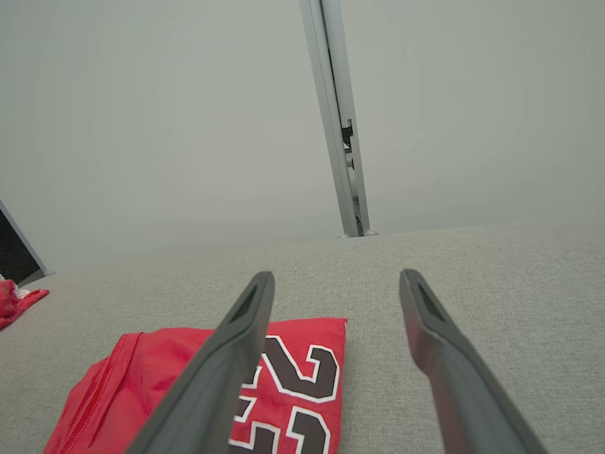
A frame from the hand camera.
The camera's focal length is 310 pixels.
Measured from the camera, the spot at (75, 27) is 27.8 in away.
As the crow flies, the spot at (88, 281) to the spot at (75, 27) is 21.6 in.
The spot at (575, 173) and the spot at (459, 242) sit about 17.0 in from each other.
The depth of the spot at (459, 242) is 15.0 in.
Looking at the spot at (454, 343) and the spot at (575, 173), the one further back is the spot at (575, 173).
The camera sees the spot at (417, 72) at a depth of 23.5 in.
The range from the camera to the spot at (88, 281) is 21.0 in.
